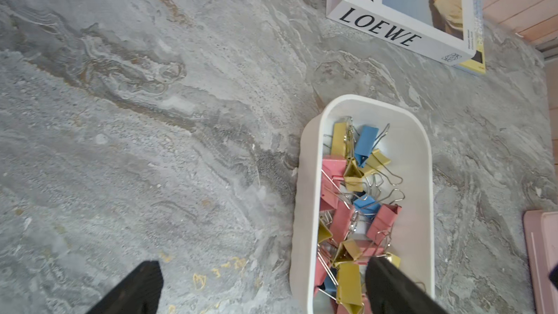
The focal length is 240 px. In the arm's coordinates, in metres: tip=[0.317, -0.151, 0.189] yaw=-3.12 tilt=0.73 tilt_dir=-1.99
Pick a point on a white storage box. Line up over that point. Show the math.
White storage box: at (406, 148)
Going straight down, the gripper lands at: (206, 212)
Error right in the picture ≈ 0.244 m
Error up in the picture ≈ 0.069 m
Picture right, in the arm's axes = (cos(yaw), sin(yaw)) = (cos(-3.12), sin(-3.12)) = (-1.000, -0.022)
Picture up, in the arm's axes = (-sin(yaw), cos(yaw)) = (0.022, -1.000)
Move = error right × picture right + error up × picture up = 0.244 × (-1.000, -0.022) + 0.069 × (0.022, -1.000) = (-0.242, -0.074) m
Target = tip + move = (0.317, -0.151) + (-0.242, -0.074) = (0.075, -0.225) m
Length of the move = √((-0.242)² + (-0.074)²) = 0.253 m
Lined up already (within 0.02 m)? 0.253 ≥ 0.02, so no
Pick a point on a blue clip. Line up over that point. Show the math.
Blue clip: at (369, 131)
Going straight down, the gripper lands at: (206, 212)
Error right in the picture ≈ 0.202 m
Error up in the picture ≈ 0.090 m
Picture right, in the arm's axes = (cos(yaw), sin(yaw)) = (cos(-3.12), sin(-3.12)) = (-1.000, -0.022)
Picture up, in the arm's axes = (-sin(yaw), cos(yaw)) = (0.022, -1.000)
Move = error right × picture right + error up × picture up = 0.202 × (-1.000, -0.022) + 0.090 × (0.022, -1.000) = (-0.200, -0.094) m
Target = tip + move = (0.317, -0.151) + (-0.200, -0.094) = (0.117, -0.245) m
Length of the move = √((-0.200)² + (-0.094)²) = 0.221 m
Lined up already (within 0.02 m)? 0.221 ≥ 0.02, so no
